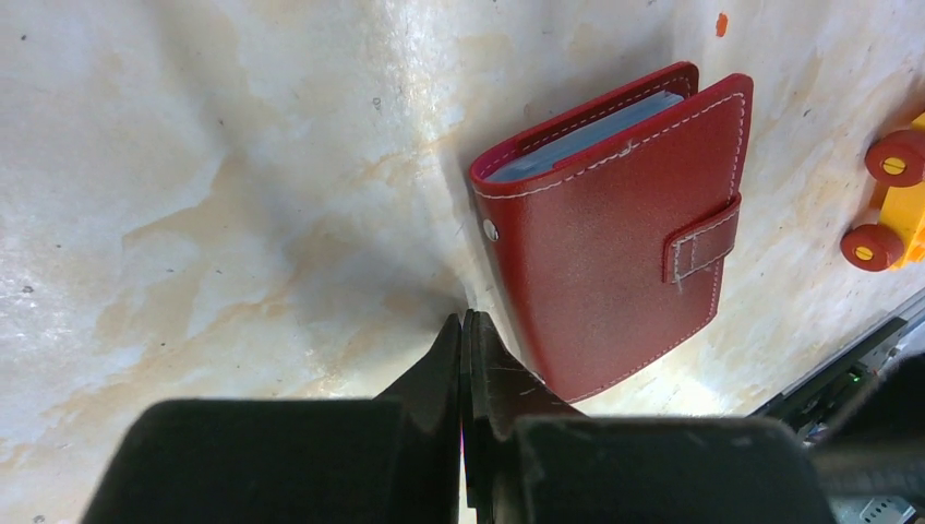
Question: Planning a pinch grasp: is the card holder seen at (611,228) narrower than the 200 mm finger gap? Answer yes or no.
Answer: yes

